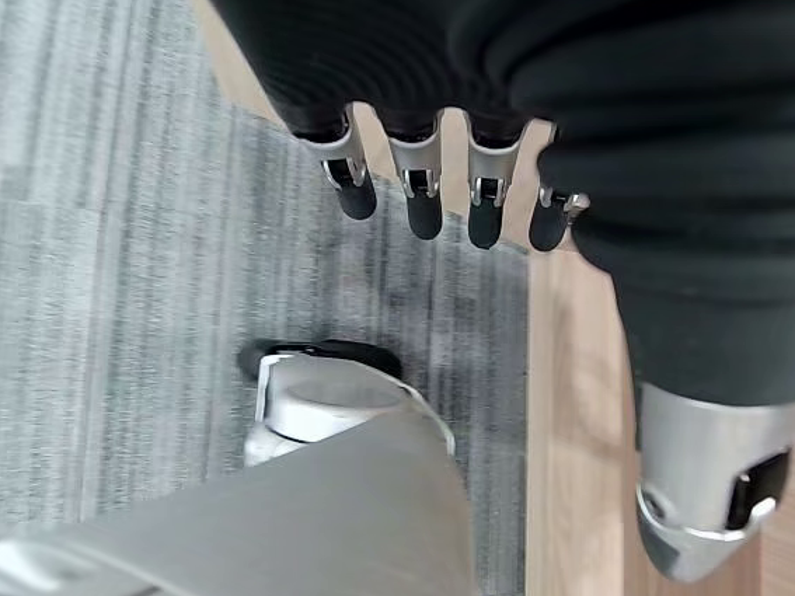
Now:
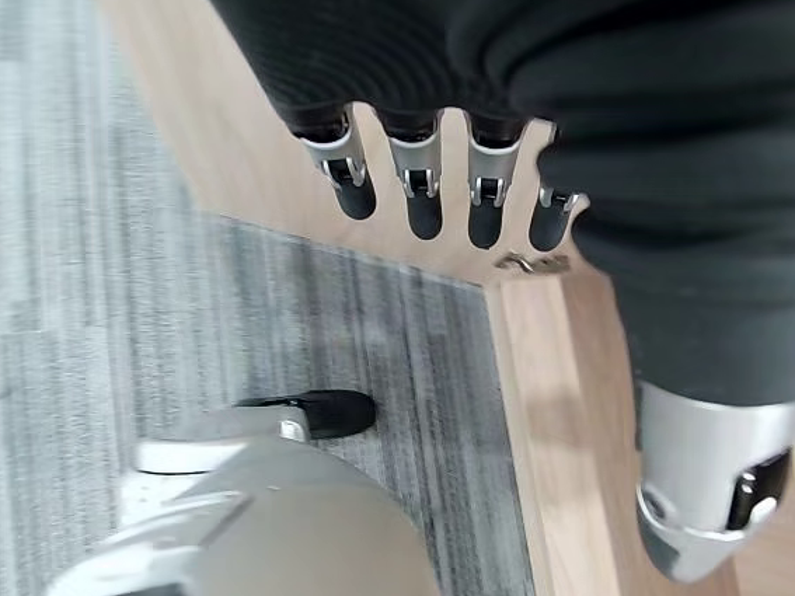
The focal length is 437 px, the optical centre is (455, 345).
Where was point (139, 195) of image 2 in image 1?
[165, 76]
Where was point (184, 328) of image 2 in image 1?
[184, 232]
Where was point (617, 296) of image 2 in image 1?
on the gripper
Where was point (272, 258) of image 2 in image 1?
[297, 174]
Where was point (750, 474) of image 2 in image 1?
on the gripper
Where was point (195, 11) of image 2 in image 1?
out of view
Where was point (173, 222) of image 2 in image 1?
[195, 112]
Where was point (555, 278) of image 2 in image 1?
hidden
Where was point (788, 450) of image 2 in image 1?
on the gripper
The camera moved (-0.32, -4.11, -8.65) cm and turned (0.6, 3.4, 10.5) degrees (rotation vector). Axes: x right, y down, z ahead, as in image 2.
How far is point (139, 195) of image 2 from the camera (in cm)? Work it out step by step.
Match in image 1: (165, 76)
Lens distortion: small
Without the rotation = (165, 76) rotated by (-0.6, -3.4, -10.5) degrees = (82, 132)
Parallax in y = 132 - 195 = -63 px
Pixels from centre = 132 - 345 = -213 px
Depth = (focal length * move down - pixels from centre * move ahead) / parallax = (437 * (-4.11) - (-213) * (-8.65)) / (-63) = (-1796.07 - 1842.45) / (-63) = -3638.52 / (-63) = 57.8 cm
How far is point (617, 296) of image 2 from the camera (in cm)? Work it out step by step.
Match in image 1: it moves with the camera, so can't triangulate
Estimated depth: about 6.5 cm
